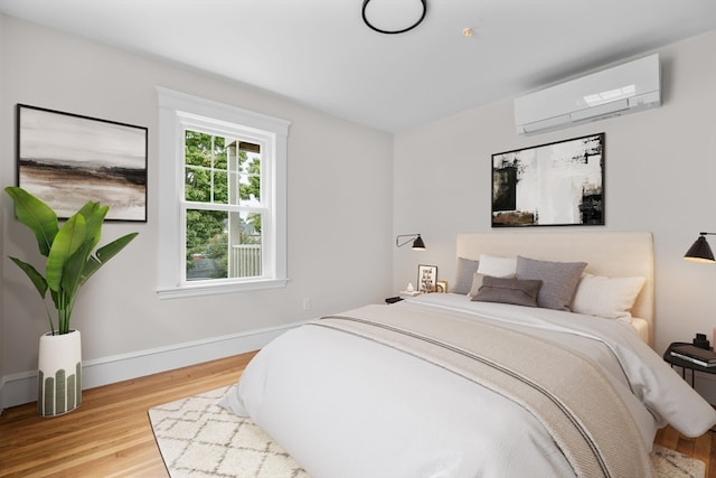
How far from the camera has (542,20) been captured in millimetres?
2242

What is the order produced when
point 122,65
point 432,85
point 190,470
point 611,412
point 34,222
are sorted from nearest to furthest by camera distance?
point 611,412, point 190,470, point 34,222, point 122,65, point 432,85

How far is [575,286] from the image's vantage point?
257cm

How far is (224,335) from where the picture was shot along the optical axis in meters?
3.20

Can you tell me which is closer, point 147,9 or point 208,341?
point 147,9

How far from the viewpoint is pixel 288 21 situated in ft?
7.43

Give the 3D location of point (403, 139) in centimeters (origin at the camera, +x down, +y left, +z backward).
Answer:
(-130, -59, -448)

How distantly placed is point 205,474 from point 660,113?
12.4 ft

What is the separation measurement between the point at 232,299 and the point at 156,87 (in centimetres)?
191

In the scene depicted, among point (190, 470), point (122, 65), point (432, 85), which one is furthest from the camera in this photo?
point (432, 85)

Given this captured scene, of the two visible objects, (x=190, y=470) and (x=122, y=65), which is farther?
(x=122, y=65)

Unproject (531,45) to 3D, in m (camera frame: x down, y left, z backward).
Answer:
(-1.42, -1.28, -2.52)

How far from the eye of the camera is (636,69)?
249 centimetres

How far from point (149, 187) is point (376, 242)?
259 centimetres

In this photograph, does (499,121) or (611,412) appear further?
(499,121)

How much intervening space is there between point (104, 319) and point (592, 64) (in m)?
4.32

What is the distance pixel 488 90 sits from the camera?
10.7 feet

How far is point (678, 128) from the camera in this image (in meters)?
2.51

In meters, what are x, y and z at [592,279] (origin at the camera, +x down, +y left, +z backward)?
(0.31, -1.79, -2.62)

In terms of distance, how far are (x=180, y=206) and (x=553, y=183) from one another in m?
3.33

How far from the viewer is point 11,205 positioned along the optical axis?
2.26 meters

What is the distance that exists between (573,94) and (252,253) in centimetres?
320

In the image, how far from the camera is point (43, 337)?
213 centimetres
